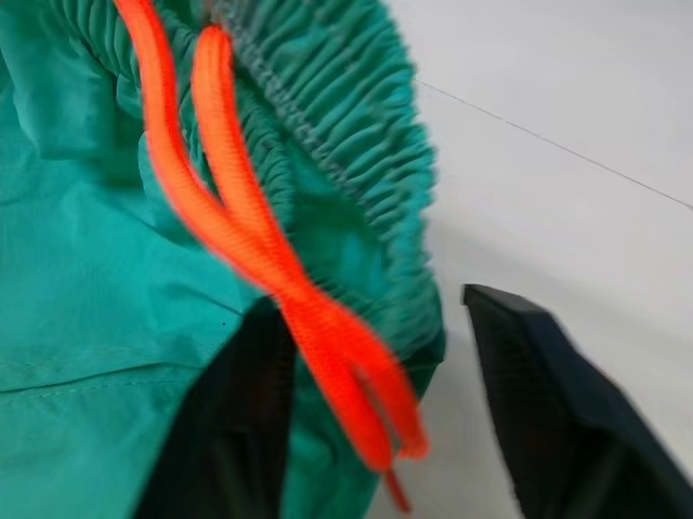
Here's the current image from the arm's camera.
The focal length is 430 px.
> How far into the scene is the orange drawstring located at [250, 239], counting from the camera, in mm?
70 mm.
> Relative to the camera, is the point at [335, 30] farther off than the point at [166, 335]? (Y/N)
N.
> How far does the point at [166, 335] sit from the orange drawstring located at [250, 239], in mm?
53 mm.
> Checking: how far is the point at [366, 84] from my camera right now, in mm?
75 mm.
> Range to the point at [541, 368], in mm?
67 mm.
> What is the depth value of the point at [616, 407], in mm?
62 mm.
